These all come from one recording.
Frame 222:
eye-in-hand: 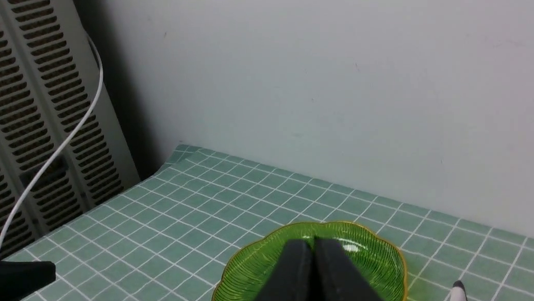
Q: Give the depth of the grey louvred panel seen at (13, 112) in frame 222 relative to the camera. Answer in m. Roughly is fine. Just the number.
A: 0.95
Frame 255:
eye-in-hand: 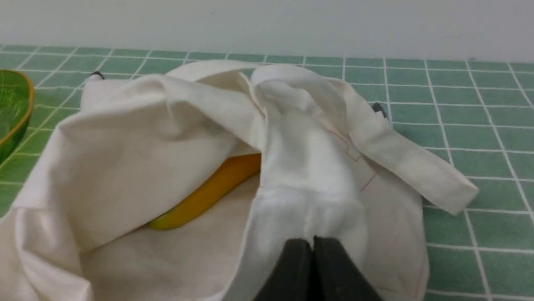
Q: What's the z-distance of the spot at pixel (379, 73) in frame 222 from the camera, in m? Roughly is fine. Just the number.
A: 0.68
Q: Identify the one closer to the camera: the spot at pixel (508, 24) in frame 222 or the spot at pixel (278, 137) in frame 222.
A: spot at pixel (508, 24) in frame 222
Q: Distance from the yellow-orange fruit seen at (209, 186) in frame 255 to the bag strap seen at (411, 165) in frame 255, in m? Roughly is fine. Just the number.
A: 0.15
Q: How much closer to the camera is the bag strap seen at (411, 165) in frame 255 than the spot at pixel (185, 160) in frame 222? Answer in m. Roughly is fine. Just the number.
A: 0.75
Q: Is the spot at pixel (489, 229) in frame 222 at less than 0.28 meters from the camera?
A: no
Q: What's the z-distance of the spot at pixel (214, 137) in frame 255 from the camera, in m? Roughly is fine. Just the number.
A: 0.32
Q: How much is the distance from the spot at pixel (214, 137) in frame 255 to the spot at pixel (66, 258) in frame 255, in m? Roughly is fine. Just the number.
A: 0.12
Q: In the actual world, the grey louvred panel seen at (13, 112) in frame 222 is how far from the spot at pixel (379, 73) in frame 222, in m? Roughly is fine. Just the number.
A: 0.71
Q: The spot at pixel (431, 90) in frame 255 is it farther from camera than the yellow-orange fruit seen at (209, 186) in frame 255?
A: yes
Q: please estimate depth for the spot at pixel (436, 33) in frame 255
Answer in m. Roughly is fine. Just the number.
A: 0.56
